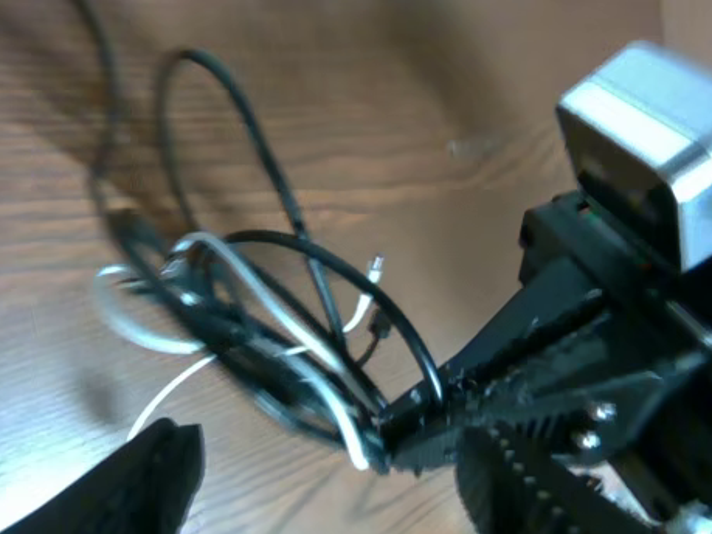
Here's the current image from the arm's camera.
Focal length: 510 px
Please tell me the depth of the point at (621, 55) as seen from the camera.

I'd say 11.8 centimetres.

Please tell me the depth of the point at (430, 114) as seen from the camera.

I'd say 45.0 centimetres.

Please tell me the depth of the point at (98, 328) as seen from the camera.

I'd say 27.3 centimetres.

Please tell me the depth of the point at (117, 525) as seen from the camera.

I'd say 6.6 centimetres.

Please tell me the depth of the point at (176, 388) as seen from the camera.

I'd say 30.3 centimetres.

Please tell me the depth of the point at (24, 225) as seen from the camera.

I'd say 24.8 centimetres.

